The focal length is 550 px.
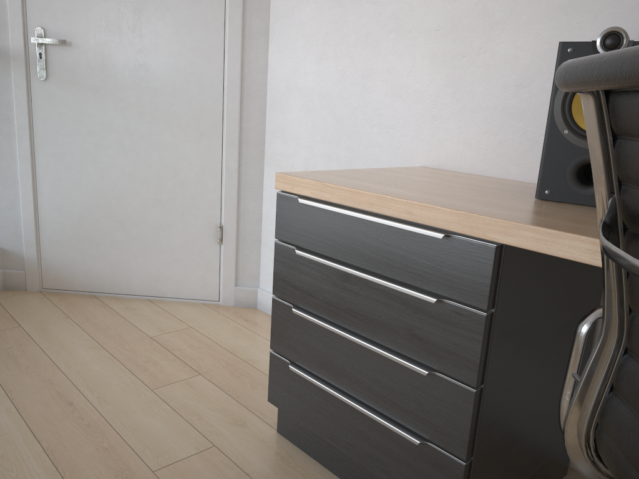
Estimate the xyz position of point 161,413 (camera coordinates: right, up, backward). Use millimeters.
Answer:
(-470, -518, -1649)

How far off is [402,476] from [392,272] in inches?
17.4

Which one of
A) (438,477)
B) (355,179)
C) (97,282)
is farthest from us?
(97,282)

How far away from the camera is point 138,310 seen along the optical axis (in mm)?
2421

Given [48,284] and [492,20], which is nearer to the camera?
[492,20]

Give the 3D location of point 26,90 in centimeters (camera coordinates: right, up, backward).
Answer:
(-125, 64, -235)

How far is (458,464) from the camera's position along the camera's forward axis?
1.07 meters

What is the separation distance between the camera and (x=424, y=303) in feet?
3.58

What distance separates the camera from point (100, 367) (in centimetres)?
190

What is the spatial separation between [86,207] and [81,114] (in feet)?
1.33

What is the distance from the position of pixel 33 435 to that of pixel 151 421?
307mm

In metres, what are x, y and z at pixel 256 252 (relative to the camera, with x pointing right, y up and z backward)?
(-0.28, -0.06, -2.49)

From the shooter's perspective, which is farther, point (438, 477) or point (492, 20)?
point (492, 20)

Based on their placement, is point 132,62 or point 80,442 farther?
point 132,62

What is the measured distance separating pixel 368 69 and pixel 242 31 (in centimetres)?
67

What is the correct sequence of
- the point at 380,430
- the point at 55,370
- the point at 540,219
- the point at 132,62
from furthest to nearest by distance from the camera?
the point at 132,62
the point at 55,370
the point at 380,430
the point at 540,219

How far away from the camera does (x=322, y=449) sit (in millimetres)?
1446

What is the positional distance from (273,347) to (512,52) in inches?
40.7

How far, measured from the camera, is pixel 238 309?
2.51 metres

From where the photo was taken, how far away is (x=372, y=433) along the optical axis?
4.07ft

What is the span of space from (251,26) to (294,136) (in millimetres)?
492

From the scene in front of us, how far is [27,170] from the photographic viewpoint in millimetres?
2434

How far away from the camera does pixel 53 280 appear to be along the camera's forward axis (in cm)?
256
